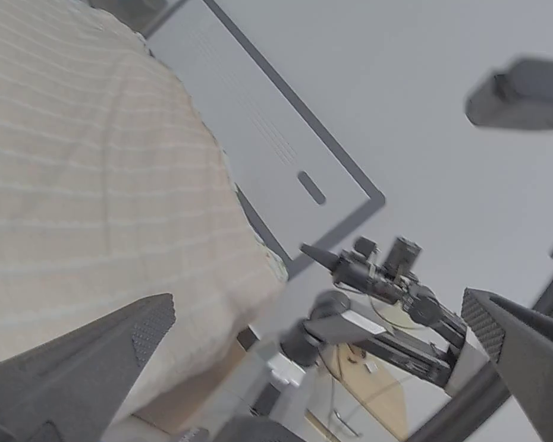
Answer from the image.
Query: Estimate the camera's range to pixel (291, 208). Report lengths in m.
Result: 1.205 m.
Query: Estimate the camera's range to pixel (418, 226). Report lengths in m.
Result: 1.063 m.
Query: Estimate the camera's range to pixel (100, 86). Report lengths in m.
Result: 0.845 m.
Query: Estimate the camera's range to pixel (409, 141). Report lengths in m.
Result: 1.052 m.
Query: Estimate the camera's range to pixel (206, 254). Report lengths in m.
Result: 0.825 m.
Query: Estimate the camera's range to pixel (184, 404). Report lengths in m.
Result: 0.659 m.
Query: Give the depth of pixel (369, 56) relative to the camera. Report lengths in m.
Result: 1.077 m.
